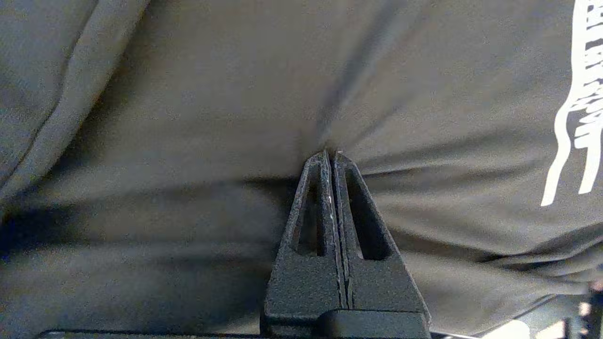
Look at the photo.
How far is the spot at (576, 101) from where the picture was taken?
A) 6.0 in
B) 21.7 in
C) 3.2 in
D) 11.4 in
A
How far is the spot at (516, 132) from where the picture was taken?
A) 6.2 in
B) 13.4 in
A
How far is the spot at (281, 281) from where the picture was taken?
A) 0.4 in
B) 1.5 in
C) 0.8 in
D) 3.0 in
D
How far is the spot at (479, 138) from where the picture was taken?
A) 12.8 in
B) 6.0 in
B
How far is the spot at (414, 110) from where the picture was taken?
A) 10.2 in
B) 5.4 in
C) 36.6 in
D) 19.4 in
B
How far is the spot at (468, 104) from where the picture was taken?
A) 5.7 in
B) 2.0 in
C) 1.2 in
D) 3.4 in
A
